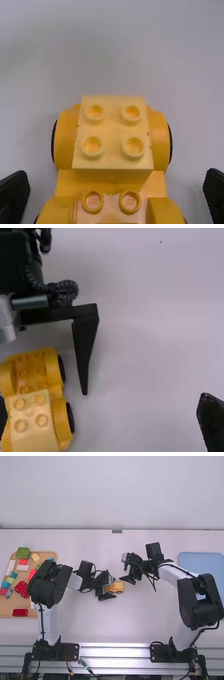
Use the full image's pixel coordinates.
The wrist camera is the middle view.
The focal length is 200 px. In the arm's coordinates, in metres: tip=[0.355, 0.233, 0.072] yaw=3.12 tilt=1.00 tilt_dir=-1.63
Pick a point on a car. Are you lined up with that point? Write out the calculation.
Car: at (34, 372)
Going straight down, the gripper lands at: (95, 428)
Error right in the picture ≈ -0.060 m
Error up in the picture ≈ 0.047 m
Picture right, in the arm's axes = (cos(yaw), sin(yaw)) = (cos(3.12), sin(3.12)) = (-1.000, 0.022)
Picture up, in the arm's axes = (-sin(yaw), cos(yaw)) = (-0.022, -1.000)
Move = error right * picture right + error up * picture up = -0.060 * (-1.000, 0.022) + 0.047 * (-0.022, -1.000) = (0.059, -0.048) m
Goal = tip + move = (0.355, 0.233) + (0.059, -0.048) = (0.414, 0.185) m
Distance to move = sqrt(0.059^2 + (-0.048)^2) = 0.076 m
Lined up (within 0.02 m)? 0.076 >= 0.02, so no
